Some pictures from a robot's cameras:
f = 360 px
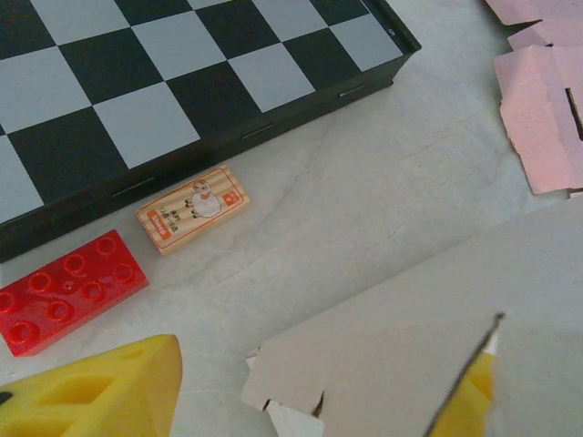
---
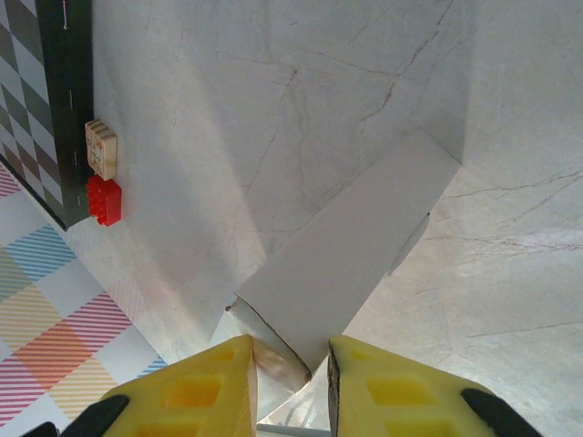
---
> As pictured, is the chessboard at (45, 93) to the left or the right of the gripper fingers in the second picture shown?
Left.
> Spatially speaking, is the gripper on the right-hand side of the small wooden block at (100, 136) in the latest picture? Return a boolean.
True
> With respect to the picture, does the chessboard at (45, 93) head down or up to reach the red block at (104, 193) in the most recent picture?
Down.
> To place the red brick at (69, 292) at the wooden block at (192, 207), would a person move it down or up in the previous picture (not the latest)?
Up.
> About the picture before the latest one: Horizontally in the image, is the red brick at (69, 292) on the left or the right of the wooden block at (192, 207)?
Left.
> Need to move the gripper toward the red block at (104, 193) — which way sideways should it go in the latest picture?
Left.
